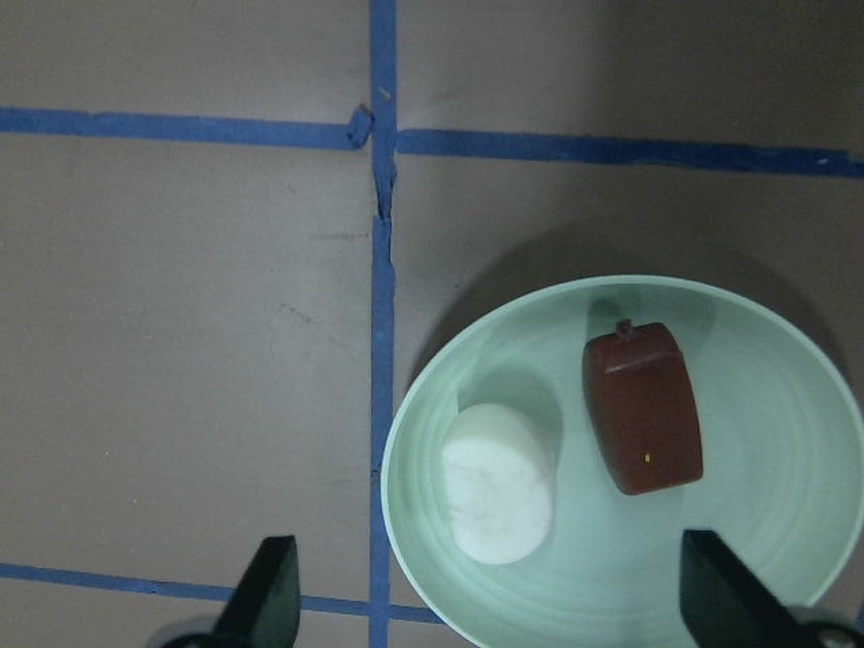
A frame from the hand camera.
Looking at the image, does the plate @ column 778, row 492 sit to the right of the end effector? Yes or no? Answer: yes
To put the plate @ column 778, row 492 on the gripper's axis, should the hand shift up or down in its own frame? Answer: Down.
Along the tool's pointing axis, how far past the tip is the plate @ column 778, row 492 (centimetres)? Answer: Roughly 11.2 centimetres.
